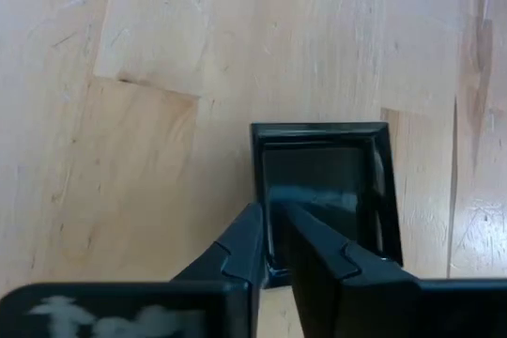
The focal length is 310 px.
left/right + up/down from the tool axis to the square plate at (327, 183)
right: 2.1 cm / up: 0.5 cm
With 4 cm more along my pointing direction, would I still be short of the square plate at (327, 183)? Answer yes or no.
no
